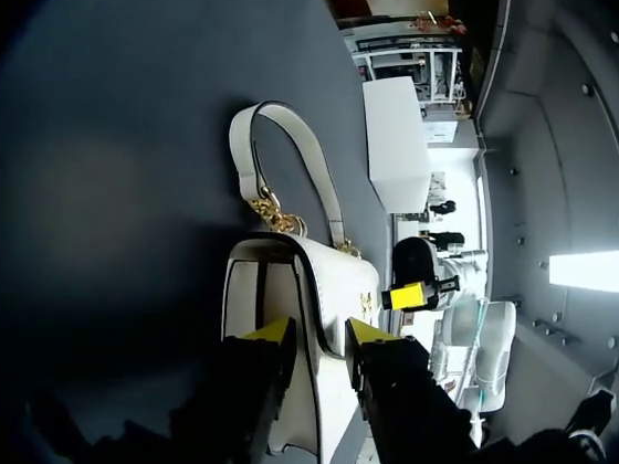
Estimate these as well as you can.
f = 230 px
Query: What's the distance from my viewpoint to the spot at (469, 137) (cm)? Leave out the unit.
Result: 400.9
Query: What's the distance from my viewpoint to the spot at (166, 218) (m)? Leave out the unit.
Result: 0.092
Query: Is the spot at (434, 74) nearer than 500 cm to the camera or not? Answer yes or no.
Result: Yes
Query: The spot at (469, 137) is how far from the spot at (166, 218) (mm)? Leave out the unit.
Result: 5722
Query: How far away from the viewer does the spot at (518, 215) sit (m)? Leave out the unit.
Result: 3.110
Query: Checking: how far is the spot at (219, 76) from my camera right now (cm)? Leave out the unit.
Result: 11.5
